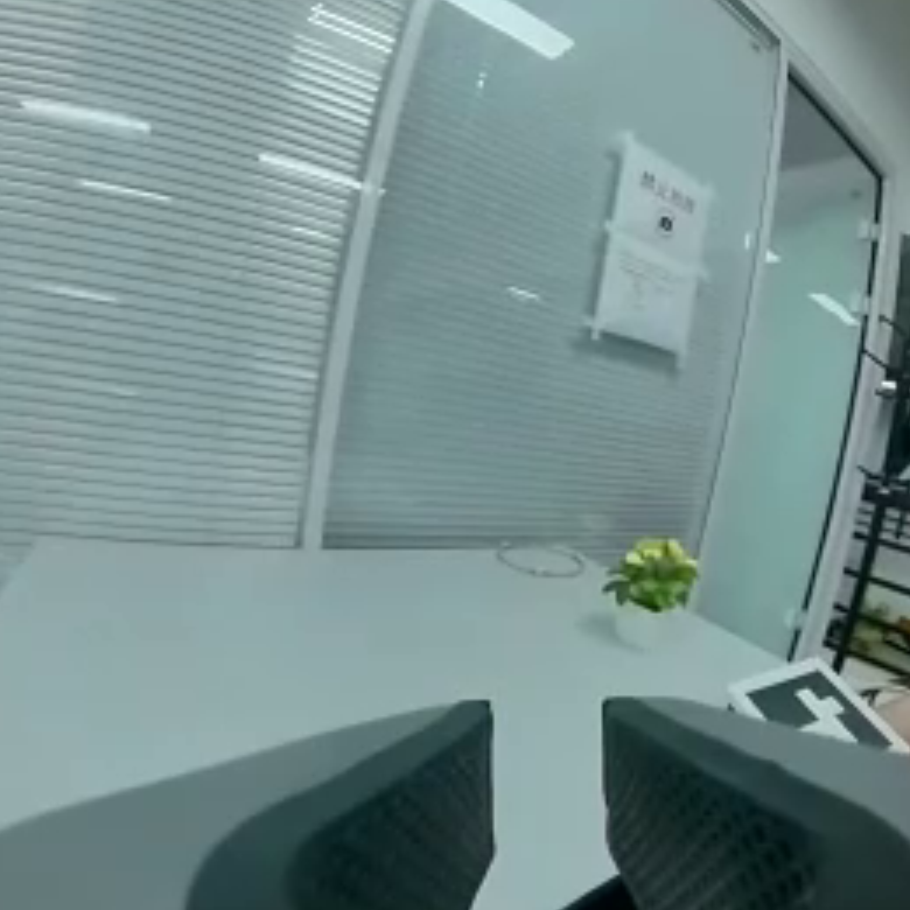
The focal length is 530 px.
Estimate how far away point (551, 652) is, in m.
0.648
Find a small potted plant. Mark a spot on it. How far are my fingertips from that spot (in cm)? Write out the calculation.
Where the fingertips would meet: pixel (573, 691), depth ≈ 11.0 cm
Small potted plant: pixel (656, 579), depth ≈ 68.3 cm
Ahead = object depth − fingertip depth = 68.3 − 11.0 = 57.3 cm
Right of the fingertips ≈ 15.1 cm
Down from the fingertips ≈ 12.1 cm
Distance = √(ahead² + right² + down²) = √(57.3² + 15.1² + 12.1²) = 60.5 cm
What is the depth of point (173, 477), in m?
0.719
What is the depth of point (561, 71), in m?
0.955
